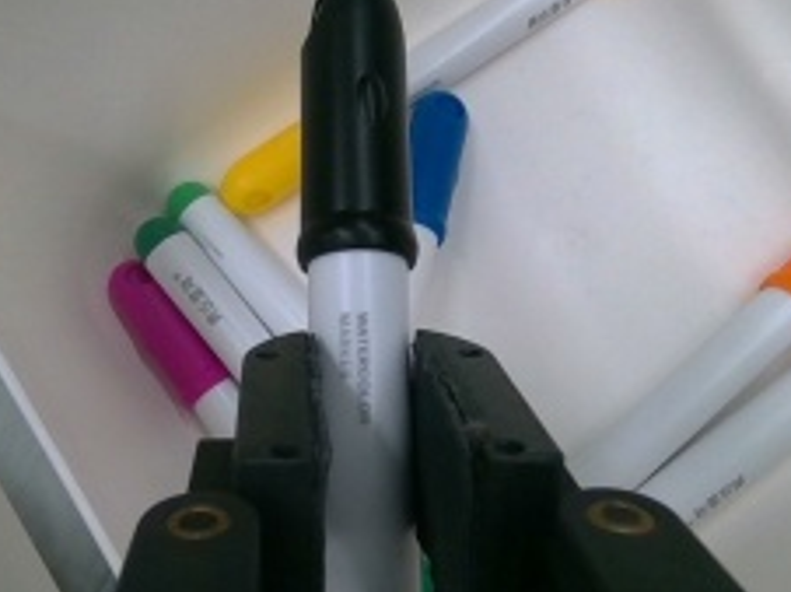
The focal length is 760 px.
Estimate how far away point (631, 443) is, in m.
0.204
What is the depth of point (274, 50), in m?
0.216
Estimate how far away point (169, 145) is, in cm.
21.4
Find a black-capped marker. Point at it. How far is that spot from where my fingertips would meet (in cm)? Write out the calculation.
Where the fingertips would meet: at (356, 384), depth ≈ 11.2 cm
Black-capped marker: at (358, 131), depth ≈ 11.2 cm
Ahead = object depth − fingertip depth = 11.2 − 11.2 = 0.0 cm
Right of the fingertips ≈ 0.0 cm
Down from the fingertips ≈ -3.7 cm
Distance = √(ahead² + right² + down²) = √(0.0² + 0.0² + (-3.7)²) = 3.7 cm
